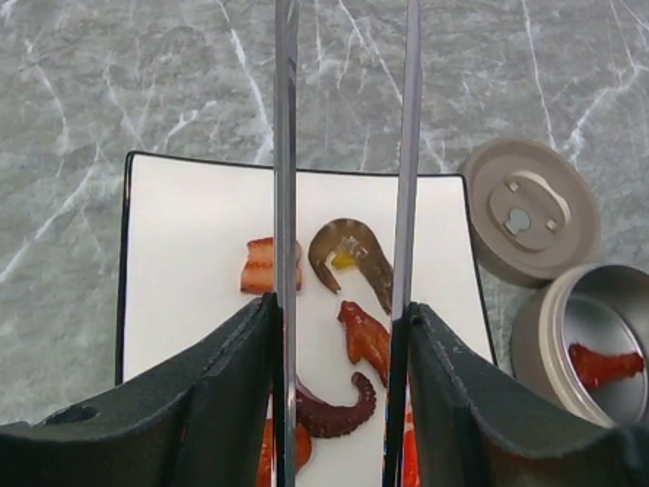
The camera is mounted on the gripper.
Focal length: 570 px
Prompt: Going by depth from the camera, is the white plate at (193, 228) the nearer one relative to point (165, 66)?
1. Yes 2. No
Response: 1. Yes

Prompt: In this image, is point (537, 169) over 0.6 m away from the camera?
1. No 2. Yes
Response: 1. No

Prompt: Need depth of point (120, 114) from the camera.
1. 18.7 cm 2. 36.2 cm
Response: 2. 36.2 cm

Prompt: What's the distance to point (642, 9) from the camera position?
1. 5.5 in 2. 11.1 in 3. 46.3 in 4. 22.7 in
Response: 4. 22.7 in

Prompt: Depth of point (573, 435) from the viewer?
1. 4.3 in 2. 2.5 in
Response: 2. 2.5 in

